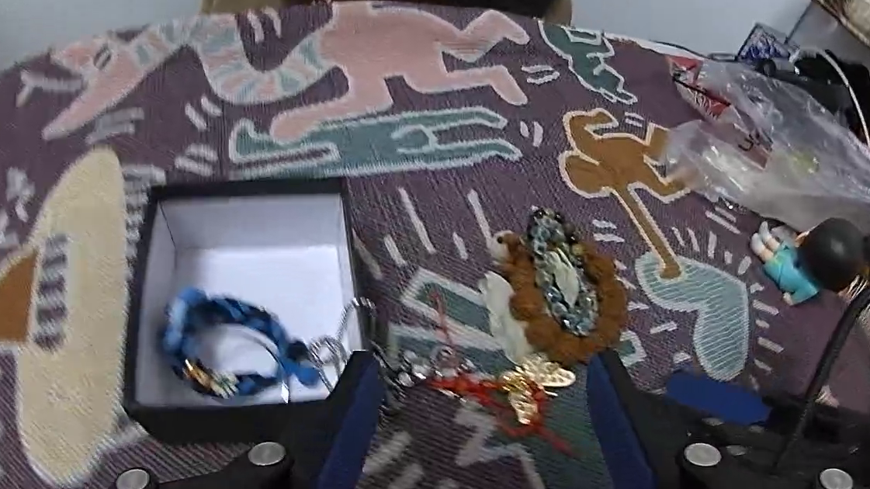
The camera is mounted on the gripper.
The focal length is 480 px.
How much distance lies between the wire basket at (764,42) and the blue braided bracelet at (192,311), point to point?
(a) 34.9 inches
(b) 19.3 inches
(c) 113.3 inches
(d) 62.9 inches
a

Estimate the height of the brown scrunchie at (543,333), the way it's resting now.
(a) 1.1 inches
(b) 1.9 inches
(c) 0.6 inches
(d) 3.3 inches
a

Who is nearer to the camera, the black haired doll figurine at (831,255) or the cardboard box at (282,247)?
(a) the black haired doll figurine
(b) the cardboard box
b

